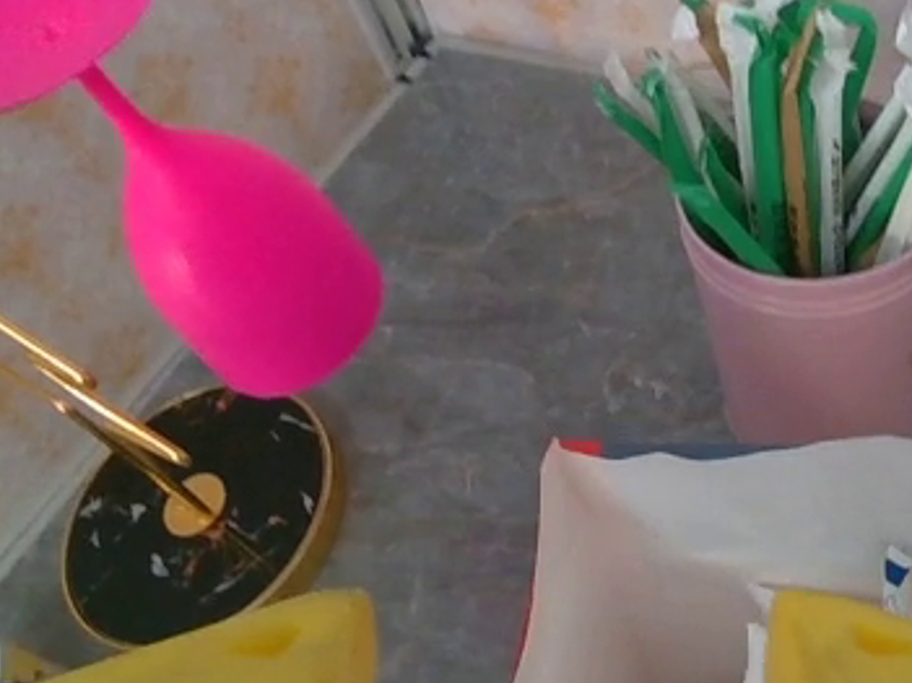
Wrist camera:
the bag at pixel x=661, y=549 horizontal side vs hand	right
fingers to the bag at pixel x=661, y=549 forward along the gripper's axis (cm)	11.6
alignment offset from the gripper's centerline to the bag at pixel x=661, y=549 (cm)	right 2.1, down 9.4
